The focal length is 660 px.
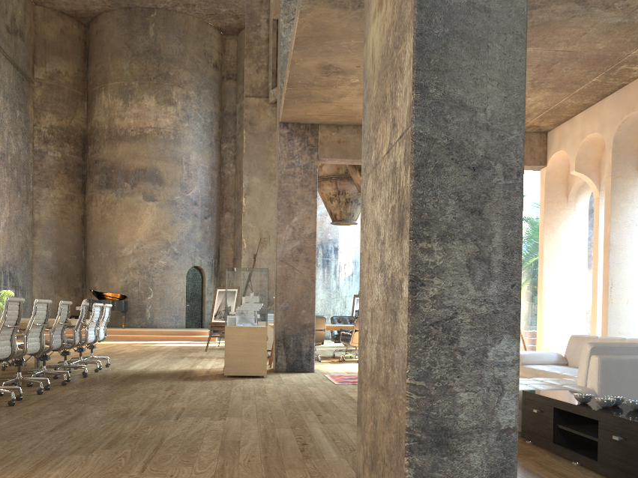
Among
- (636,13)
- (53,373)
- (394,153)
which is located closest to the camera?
(394,153)

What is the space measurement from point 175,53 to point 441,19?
23.0 m

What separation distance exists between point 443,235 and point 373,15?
1.47 m

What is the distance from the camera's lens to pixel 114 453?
3.99 metres

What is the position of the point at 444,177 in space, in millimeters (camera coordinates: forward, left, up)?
(2594, -481, 231)

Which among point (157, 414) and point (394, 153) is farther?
point (157, 414)

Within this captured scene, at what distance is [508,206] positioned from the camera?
8.56ft

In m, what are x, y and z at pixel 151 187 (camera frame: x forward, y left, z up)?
(23.46, 5.89, 1.78)

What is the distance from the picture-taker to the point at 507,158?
2629 mm

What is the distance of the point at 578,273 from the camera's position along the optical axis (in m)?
30.2

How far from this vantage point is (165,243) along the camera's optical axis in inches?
920

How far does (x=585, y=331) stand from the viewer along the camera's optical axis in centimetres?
2941

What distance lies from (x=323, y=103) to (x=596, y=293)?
15.8 feet

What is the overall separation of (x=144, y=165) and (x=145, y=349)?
9.70m

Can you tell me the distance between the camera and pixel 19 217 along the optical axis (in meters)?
21.7

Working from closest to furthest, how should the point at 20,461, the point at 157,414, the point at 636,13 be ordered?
the point at 20,461, the point at 157,414, the point at 636,13

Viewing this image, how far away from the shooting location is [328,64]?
8.09 meters

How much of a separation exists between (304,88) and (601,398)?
6.11 metres

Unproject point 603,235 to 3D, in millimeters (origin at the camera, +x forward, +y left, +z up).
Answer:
(9837, -4138, 31)

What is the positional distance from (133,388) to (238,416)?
247cm

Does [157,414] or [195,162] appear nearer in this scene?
[157,414]

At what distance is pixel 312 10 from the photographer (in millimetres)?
6743
